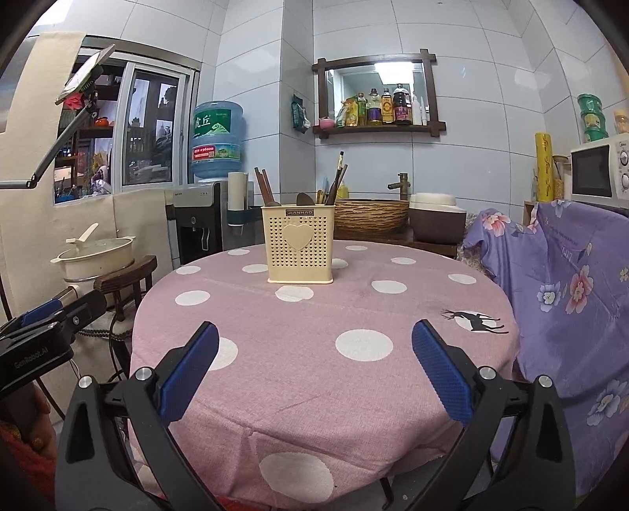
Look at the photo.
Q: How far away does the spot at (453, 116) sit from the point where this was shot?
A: About 1015 mm from the camera.
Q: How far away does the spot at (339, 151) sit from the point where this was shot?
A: About 1345 mm from the camera.
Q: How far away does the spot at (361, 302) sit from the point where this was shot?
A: About 391 mm from the camera.
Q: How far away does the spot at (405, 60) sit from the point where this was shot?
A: About 995 mm from the camera.
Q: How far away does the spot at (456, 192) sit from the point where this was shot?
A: About 1125 mm from the camera.
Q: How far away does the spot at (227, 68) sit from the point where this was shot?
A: About 1077 mm from the camera.
